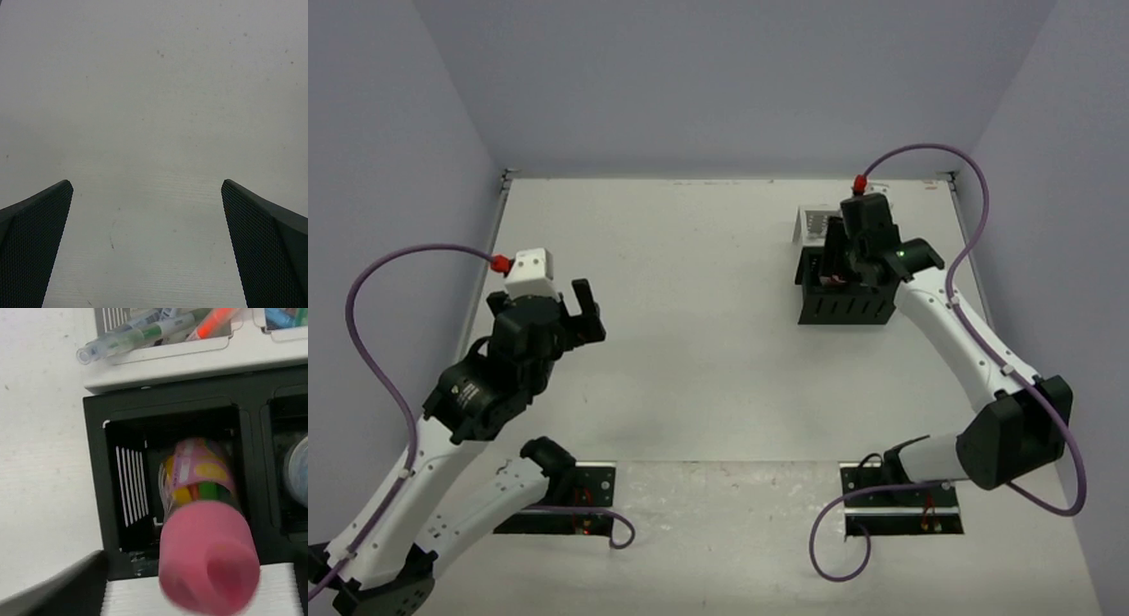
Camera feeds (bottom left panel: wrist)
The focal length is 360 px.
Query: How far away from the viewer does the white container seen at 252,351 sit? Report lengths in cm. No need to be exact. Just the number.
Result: 20
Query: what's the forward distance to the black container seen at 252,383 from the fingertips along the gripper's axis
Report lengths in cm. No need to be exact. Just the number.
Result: 10
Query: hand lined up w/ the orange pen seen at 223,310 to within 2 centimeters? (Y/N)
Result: N
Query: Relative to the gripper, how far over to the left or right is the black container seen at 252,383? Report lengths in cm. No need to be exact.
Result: right 3
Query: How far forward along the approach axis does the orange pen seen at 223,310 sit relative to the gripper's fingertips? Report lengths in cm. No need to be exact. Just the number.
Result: 12
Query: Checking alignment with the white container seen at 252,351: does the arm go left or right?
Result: right
